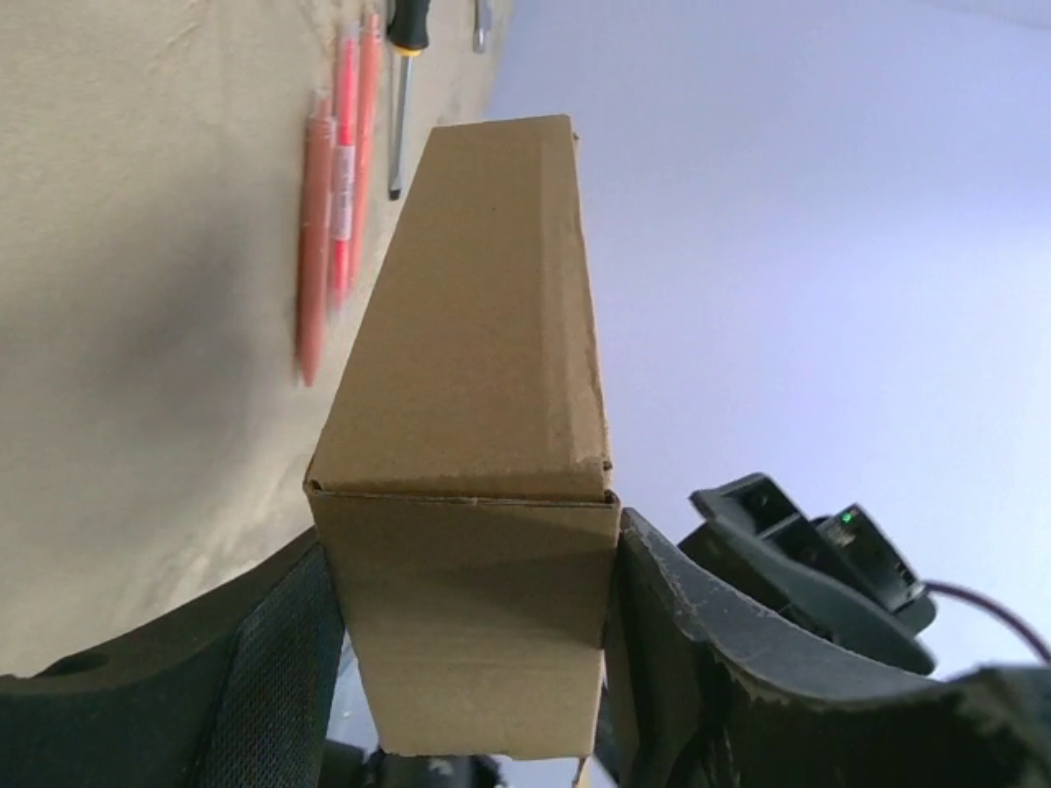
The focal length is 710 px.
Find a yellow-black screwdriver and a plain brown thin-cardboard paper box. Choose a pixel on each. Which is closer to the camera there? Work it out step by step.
Yellow-black screwdriver: at (408, 33), depth: about 35.6 cm
Plain brown thin-cardboard paper box: at (462, 499), depth: about 11.3 cm
Comparison: 11.3 < 35.6
Answer: plain brown thin-cardboard paper box
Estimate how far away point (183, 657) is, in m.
0.073
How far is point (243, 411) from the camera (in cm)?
31.3
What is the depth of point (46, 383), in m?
0.184
